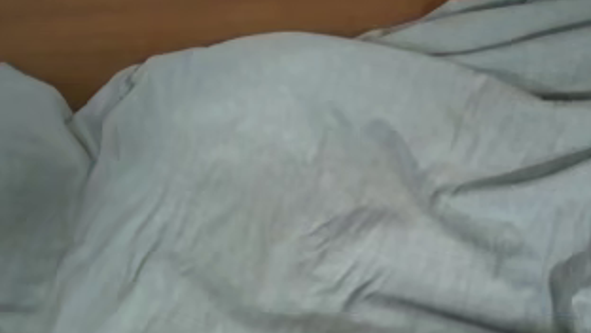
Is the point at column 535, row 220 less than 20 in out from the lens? yes
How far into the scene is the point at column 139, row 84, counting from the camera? 20.4 in
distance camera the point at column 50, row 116 20.4 in
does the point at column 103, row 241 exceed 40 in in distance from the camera no
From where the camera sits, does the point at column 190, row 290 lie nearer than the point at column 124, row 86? yes
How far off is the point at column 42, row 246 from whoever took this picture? 18.6 in
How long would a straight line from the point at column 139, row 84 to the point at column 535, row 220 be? 12.8 in
